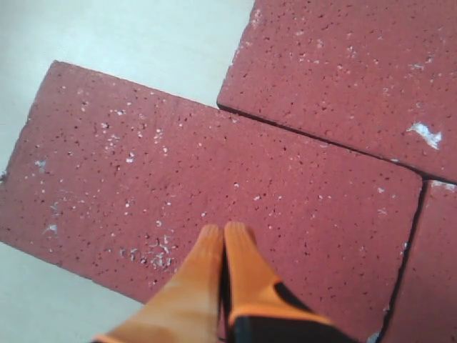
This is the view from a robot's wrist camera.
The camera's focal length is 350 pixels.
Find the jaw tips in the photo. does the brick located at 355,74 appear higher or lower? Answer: Higher
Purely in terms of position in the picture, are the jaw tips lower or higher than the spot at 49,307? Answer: Higher
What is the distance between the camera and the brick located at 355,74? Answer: About 20.3 centimetres
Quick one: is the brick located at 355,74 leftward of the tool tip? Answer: No
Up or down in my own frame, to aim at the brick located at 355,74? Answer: Up
